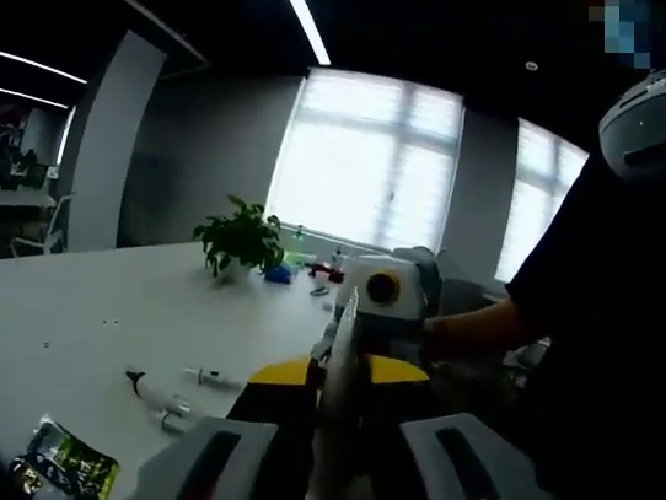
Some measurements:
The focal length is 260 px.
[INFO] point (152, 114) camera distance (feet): 9.2
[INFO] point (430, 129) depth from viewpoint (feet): 7.5
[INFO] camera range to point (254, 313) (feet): 2.7
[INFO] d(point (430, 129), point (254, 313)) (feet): 7.9
